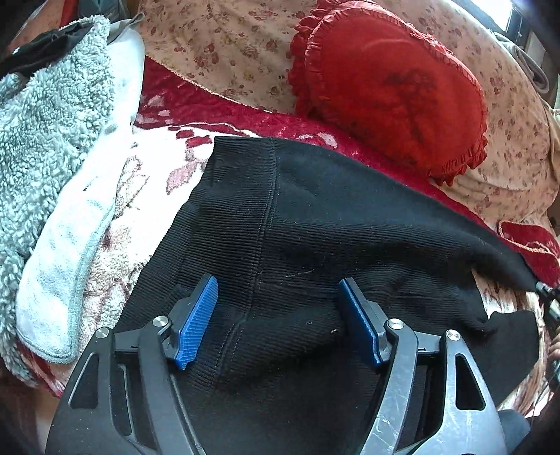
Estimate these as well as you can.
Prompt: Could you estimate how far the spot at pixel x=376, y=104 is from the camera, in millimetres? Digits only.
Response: 267

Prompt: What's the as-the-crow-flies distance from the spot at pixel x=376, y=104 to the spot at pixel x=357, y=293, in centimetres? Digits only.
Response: 30.3

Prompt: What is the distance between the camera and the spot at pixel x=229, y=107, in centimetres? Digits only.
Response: 28.5

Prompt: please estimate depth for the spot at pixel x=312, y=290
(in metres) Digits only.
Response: 0.119

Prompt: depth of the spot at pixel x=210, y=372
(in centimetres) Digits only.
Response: 8.3

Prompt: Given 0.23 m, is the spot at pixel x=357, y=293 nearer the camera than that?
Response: yes

